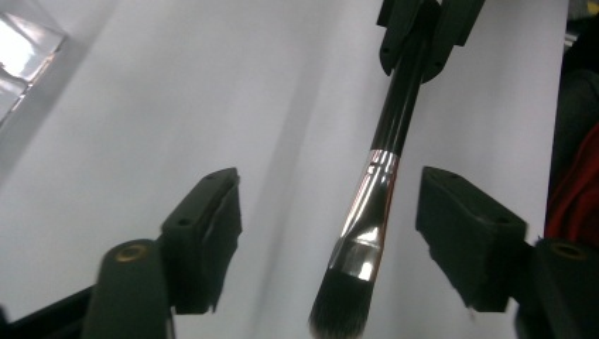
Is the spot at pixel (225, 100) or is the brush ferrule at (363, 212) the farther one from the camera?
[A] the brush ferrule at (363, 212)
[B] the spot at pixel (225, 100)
B
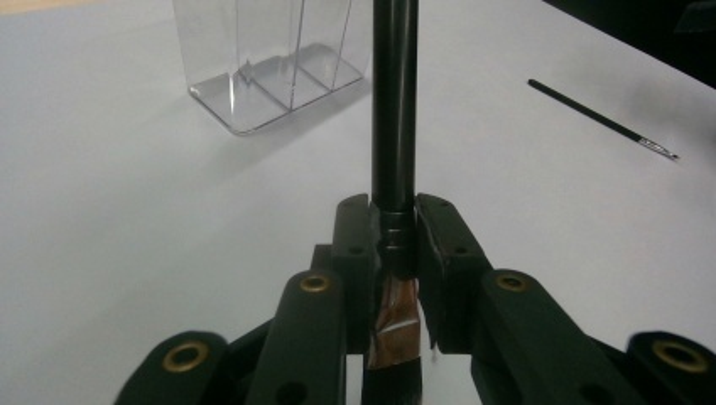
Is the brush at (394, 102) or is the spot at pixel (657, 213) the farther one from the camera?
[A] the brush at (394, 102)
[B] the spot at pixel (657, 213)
B
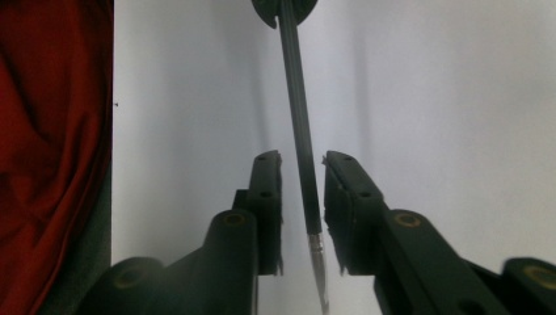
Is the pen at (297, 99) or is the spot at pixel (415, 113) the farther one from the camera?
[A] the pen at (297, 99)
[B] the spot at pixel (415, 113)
B
